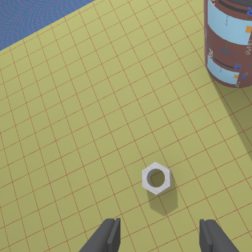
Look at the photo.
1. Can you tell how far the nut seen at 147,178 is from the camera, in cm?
I'd say 23 cm.
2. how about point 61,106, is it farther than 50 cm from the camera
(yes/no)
no
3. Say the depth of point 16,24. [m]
It's 1.50 m away.
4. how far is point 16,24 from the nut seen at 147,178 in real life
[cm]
Estimated: 155 cm.
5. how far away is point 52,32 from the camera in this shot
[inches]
Somewhere near 12 in.
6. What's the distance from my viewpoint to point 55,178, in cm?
Roughly 27 cm.
